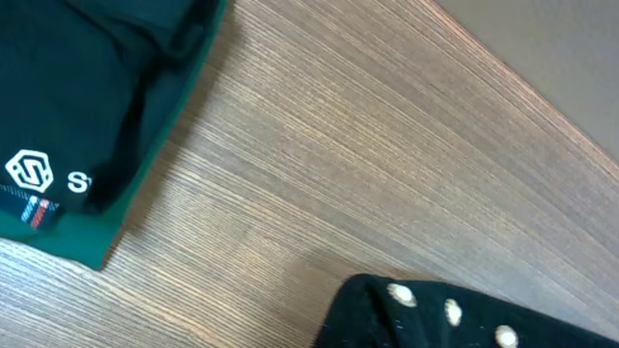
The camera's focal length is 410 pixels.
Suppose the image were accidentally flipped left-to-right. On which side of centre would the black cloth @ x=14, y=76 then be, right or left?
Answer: right
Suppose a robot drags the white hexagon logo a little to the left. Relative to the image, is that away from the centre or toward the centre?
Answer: away from the centre
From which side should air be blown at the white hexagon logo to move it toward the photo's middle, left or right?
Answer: left
